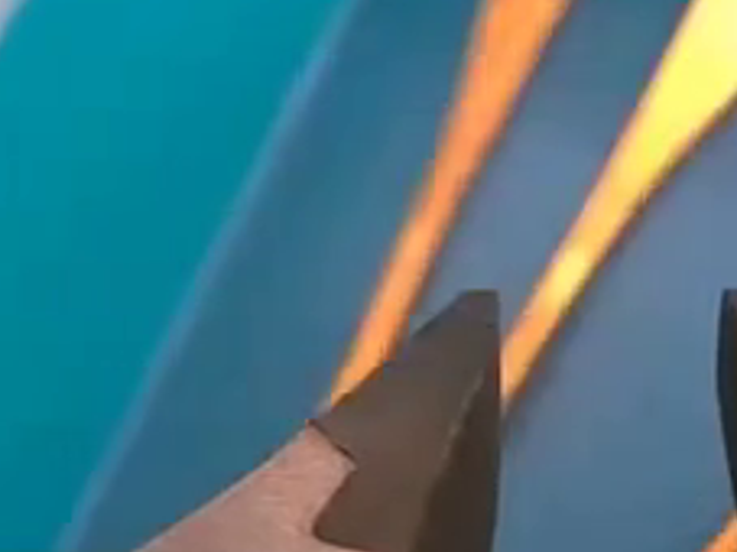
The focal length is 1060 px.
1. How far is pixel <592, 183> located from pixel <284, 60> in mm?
62 mm.
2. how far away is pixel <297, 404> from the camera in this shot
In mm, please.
190 mm.
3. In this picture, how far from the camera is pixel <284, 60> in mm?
198 mm.
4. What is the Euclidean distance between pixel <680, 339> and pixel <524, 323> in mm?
26 mm.
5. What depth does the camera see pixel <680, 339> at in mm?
171 mm.
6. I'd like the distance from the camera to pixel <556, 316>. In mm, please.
178 mm.
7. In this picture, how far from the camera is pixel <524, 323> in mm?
179 mm.
